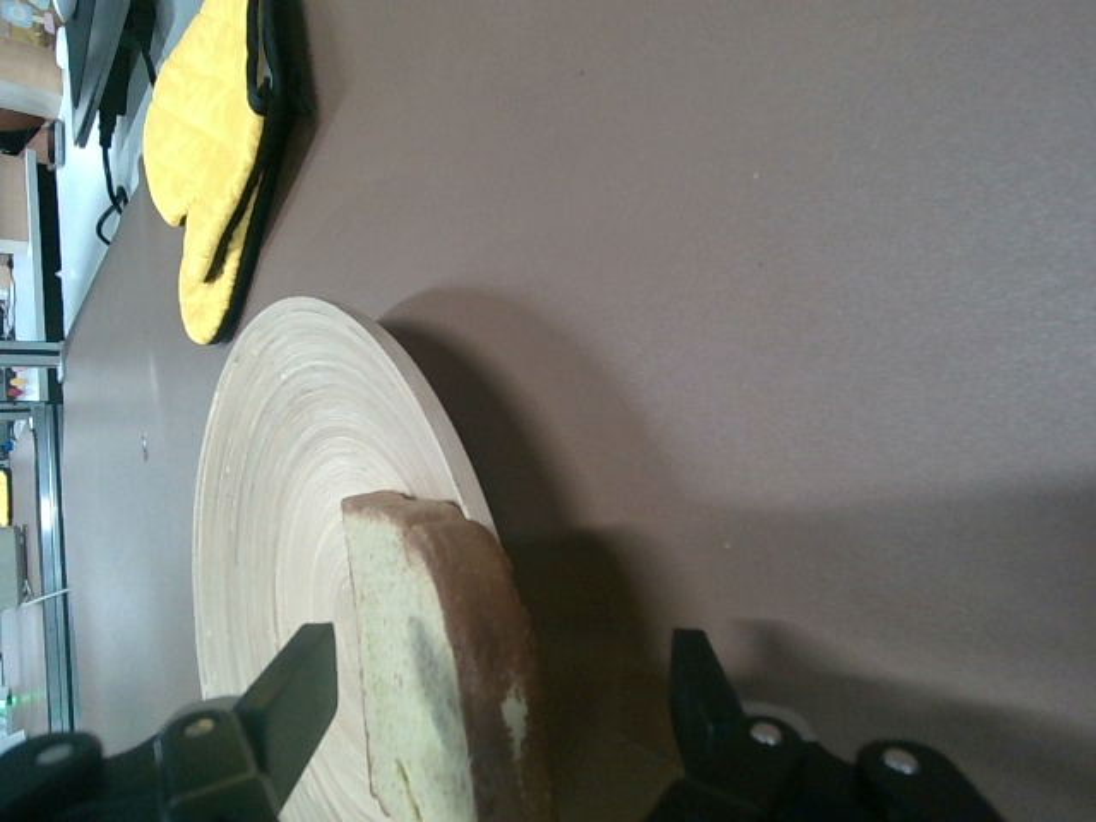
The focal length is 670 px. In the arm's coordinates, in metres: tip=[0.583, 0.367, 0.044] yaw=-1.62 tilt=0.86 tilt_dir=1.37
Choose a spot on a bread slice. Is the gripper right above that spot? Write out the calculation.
Bread slice: at (437, 658)
Going straight down, the gripper lands at: (508, 654)
Offset right in the picture ≈ -0.002 m
Offset up in the picture ≈ 0.004 m
Picture right, in the arm's axes = (cos(yaw), sin(yaw)) = (cos(-1.62), sin(-1.62)) = (-0.049, -0.999)
Picture up, in the arm's axes = (-sin(yaw), cos(yaw)) = (0.999, -0.049)
Move = offset right * picture right + offset up * picture up = -0.002 * (-0.049, -0.999) + 0.004 * (0.999, -0.049) = (0.004, 0.002) m
New position = tip + move = (0.583, 0.367) + (0.004, 0.002) = (0.587, 0.369) m
Length of the move = sqrt(0.004^2 + 0.002^2) = 0.004 m
Lined up (within 0.02 m)? 0.004 < 0.02, so yes
